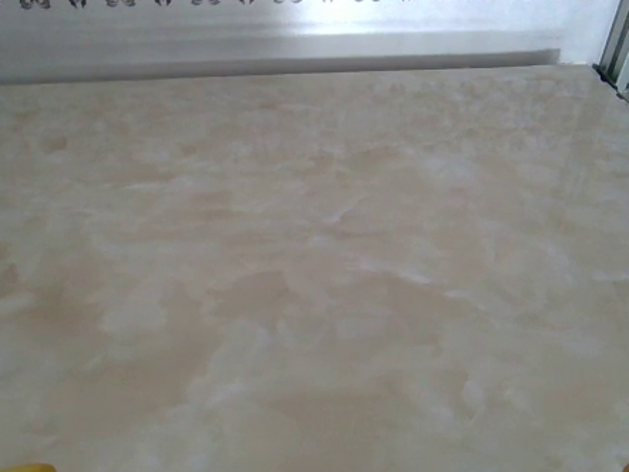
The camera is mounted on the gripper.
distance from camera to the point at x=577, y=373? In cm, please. 21 cm
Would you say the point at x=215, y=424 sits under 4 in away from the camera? no
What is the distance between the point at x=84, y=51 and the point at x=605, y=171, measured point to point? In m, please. 0.37 m
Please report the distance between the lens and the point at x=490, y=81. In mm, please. 409 mm
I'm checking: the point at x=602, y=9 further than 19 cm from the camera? yes
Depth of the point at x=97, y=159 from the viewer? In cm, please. 33 cm
